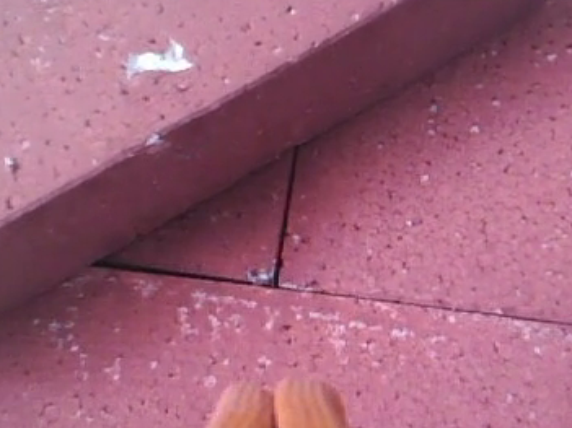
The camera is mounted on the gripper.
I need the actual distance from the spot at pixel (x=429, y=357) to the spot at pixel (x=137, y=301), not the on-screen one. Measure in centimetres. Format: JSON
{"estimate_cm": 9}
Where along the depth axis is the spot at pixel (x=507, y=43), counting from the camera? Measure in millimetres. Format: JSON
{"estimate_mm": 252}
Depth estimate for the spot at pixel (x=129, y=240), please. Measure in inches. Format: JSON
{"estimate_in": 10}
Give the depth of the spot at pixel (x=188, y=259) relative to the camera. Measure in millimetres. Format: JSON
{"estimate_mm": 246}
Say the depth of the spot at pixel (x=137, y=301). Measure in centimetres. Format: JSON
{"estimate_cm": 25}
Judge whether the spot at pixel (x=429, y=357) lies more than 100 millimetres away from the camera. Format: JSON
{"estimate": true}
